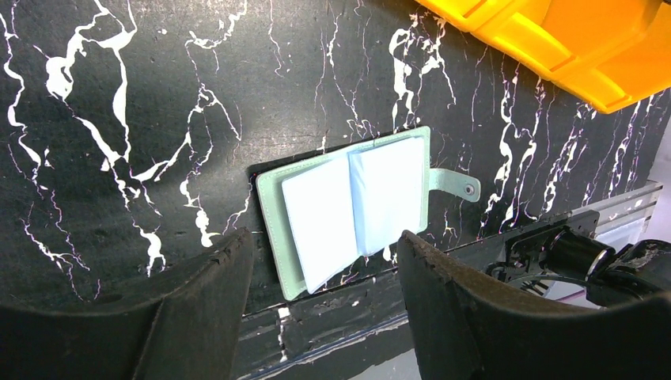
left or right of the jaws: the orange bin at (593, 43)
Right.
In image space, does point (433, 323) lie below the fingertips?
Yes.
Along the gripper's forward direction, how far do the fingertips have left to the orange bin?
7.3 inches.
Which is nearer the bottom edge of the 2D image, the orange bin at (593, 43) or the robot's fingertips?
The robot's fingertips.
